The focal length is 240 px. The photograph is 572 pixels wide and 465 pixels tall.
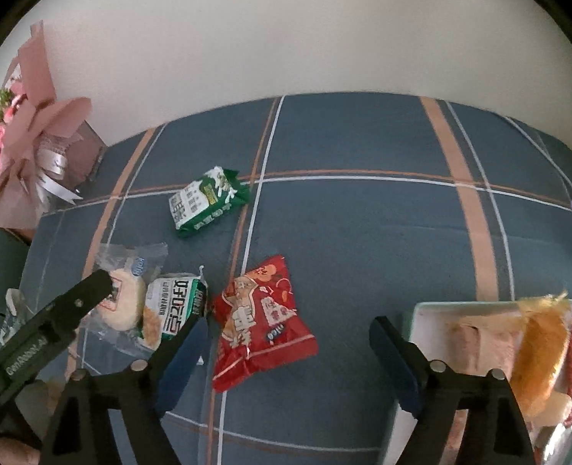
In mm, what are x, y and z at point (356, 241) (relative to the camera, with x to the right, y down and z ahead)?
(55, 7, 177)

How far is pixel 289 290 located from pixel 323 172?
4.51 inches

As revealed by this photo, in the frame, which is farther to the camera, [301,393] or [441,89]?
[441,89]

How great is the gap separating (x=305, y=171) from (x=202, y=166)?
0.399 feet

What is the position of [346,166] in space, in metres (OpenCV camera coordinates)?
(0.057, -0.063, 0.212)

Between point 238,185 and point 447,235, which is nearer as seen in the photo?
point 447,235

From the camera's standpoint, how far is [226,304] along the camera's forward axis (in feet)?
0.500

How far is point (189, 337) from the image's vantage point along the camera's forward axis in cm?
8.5

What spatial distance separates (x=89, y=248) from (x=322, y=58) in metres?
0.397

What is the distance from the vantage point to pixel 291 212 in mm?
199

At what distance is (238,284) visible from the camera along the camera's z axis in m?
0.150

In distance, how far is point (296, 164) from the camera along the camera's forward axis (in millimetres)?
224

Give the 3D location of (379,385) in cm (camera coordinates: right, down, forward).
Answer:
(6.4, 10.2, 12.6)

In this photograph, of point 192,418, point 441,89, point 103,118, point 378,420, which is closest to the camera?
point 378,420

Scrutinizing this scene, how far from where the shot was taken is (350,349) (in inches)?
5.59

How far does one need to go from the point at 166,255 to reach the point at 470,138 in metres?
0.364

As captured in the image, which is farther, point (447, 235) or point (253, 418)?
point (447, 235)

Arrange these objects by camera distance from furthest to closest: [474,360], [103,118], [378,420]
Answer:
[103,118], [378,420], [474,360]

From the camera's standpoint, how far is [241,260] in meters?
0.188

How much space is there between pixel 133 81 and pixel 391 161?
0.386 metres

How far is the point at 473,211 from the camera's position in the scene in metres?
0.166

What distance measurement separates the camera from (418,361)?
0.066 meters

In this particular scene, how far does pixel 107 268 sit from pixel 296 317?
6.57 inches
